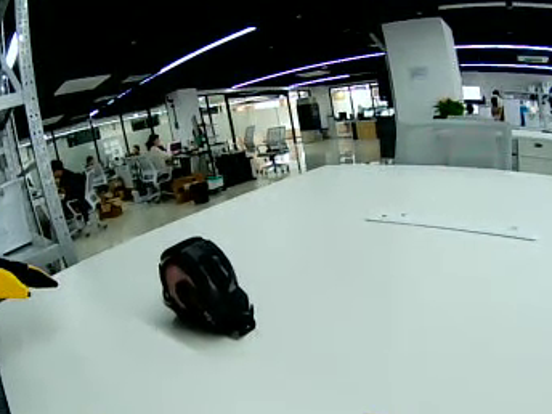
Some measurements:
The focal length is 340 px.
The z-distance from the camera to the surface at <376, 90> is 537.5 centimetres.
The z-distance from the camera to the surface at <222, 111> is 536.9 centimetres.
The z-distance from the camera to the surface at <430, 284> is 33.3 centimetres.
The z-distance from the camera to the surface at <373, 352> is 24.6 centimetres.
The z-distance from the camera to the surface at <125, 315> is 36.3 centimetres.
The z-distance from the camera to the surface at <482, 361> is 20.6 centimetres.
